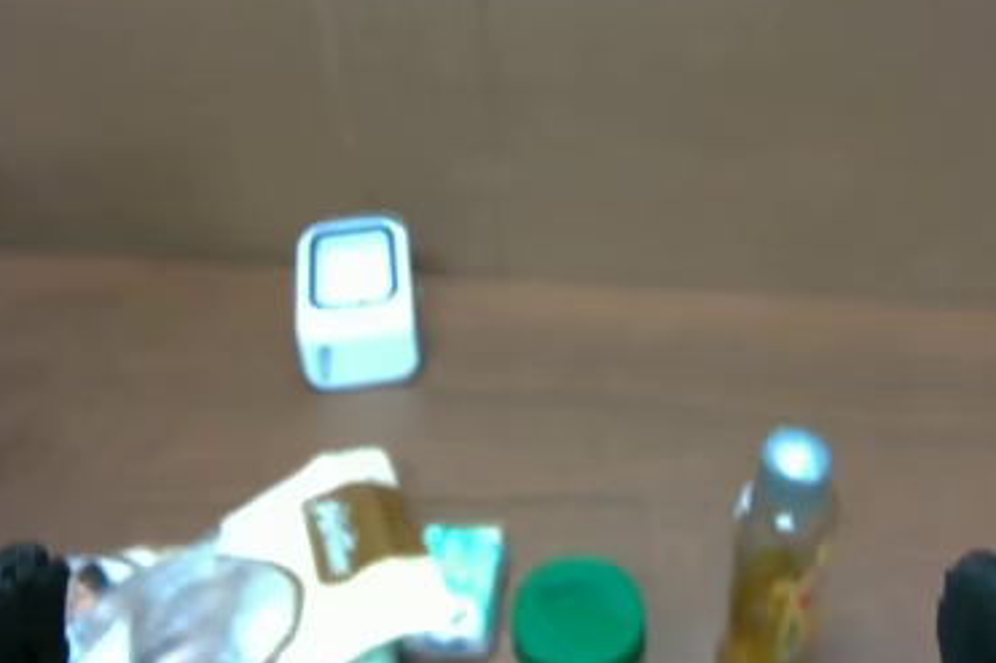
In this camera frame, is the green-lidded jar at [575, 599] above or below where the gripper is pointing, i.e. should it move up or down?

Move down in the image.

